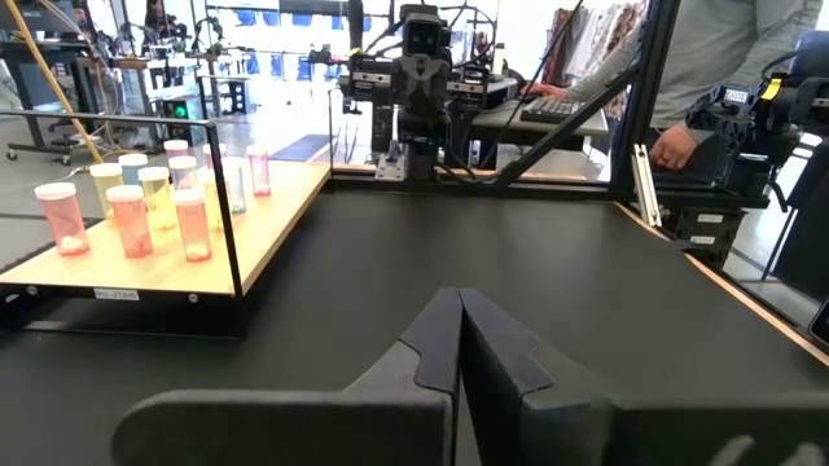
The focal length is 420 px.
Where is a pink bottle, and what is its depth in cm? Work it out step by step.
Pixel: (56, 193)
Opposite edges: (53, 183), (70, 255)
Size in the image = sqrt((70 - 53)**2 + (255 - 183)**2) = 74 px
True size ~ 6.5 cm
Distance from the camera = focal length * true size / size in the image = 420 * 6.5 / 74 = 36.9 cm
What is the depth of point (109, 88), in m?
4.01
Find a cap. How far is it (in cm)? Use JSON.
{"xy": [105, 168], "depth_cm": 42.1}
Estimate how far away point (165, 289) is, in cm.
32.8
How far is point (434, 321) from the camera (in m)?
0.08
